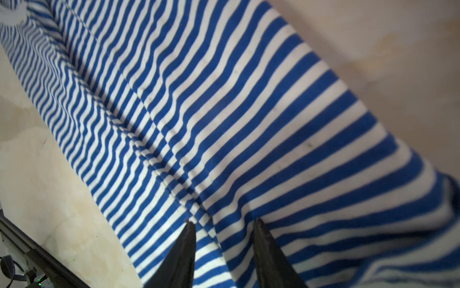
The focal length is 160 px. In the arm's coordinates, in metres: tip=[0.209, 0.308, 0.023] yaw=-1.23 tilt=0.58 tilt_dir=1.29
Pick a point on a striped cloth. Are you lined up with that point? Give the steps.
Striped cloth: at (205, 123)
Where the gripper would land: (227, 222)
Error right in the picture ~ -0.015 m
Error up in the picture ~ 0.057 m
Picture right, in the arm's axes = (cos(yaw), sin(yaw)) = (cos(-1.23), sin(-1.23)) = (0.334, -0.942)
Picture up, in the arm's axes = (-sin(yaw), cos(yaw)) = (0.942, 0.334)
Move = error right * picture right + error up * picture up = -0.015 * (0.334, -0.942) + 0.057 * (0.942, 0.334) = (0.049, 0.033) m
New position = tip + move = (0.209, 0.308) + (0.049, 0.033) = (0.258, 0.341) m
Distance to move = sqrt(0.049**2 + 0.033**2) = 0.059 m
Lined up (within 0.02 m)? 0.059 >= 0.02, so no
